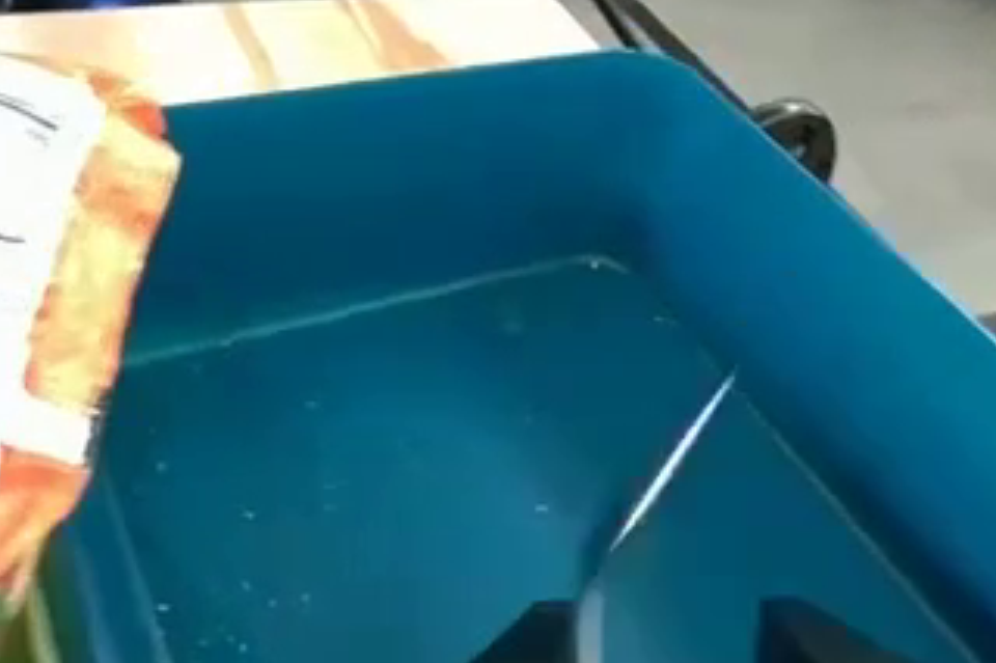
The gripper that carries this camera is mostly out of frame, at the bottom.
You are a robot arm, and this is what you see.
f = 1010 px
Question: Left or right: which way must the jaws travel to line up with the blue bin at x=972, y=424?
Answer: Hmm, right.

Question: What's the camera's distance to the blue bin at x=972, y=424? Report lengths in cm.
Answer: 23 centimeters from the camera.

